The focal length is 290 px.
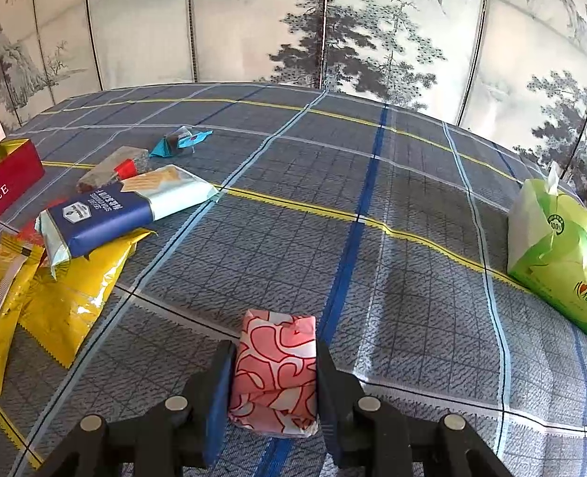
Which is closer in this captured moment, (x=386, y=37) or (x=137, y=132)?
(x=137, y=132)

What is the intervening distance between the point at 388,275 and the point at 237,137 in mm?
214

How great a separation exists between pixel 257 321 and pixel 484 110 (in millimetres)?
1054

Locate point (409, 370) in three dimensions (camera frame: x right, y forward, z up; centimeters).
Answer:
(5.6, 11.8, -6.0)

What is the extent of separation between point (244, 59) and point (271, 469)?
42.44 inches

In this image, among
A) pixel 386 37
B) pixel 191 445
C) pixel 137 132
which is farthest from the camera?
pixel 386 37

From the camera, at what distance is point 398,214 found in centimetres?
20.7

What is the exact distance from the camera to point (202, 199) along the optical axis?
0.194 metres

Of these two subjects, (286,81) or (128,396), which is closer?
(128,396)

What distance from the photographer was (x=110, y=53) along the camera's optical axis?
0.869 m

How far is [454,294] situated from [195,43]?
113.5 cm

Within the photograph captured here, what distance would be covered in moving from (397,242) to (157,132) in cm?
29.0

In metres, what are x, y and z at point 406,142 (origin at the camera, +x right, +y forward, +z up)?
(0.138, 0.319, 0.119)

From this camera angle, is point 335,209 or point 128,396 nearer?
point 128,396

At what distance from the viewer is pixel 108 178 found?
0.181 meters

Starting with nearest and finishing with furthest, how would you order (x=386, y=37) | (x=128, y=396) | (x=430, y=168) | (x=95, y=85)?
(x=128, y=396) < (x=430, y=168) < (x=386, y=37) < (x=95, y=85)

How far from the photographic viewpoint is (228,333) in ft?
0.424

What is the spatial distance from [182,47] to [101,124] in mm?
774

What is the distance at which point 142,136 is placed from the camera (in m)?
0.299

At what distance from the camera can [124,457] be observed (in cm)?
5.2

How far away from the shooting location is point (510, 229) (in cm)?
20.6

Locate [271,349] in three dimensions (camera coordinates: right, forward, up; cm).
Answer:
(-0.8, 10.1, -4.1)

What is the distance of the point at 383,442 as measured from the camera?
0.057 m
